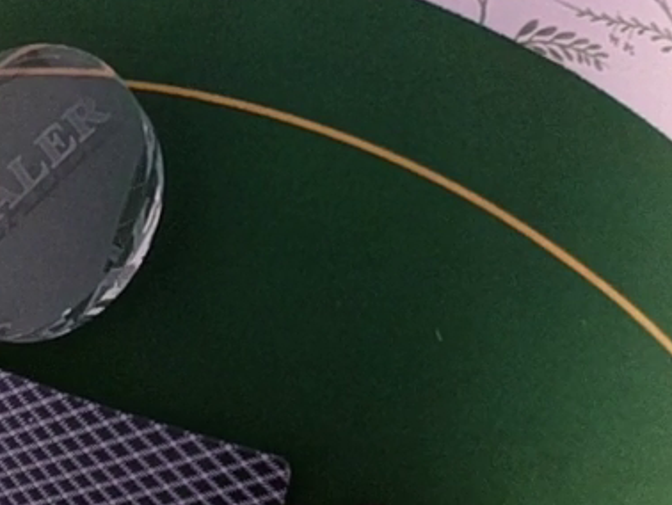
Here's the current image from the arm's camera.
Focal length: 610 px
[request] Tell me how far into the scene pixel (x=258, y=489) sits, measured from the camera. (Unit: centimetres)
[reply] 9.8 cm
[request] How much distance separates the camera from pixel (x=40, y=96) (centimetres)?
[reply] 11.0 cm
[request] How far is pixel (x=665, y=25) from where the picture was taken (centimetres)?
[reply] 12.0 cm
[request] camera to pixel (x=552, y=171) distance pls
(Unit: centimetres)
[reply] 11.1 cm
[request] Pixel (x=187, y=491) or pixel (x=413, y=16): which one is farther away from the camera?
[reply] pixel (x=413, y=16)
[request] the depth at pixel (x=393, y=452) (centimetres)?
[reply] 10.0 cm
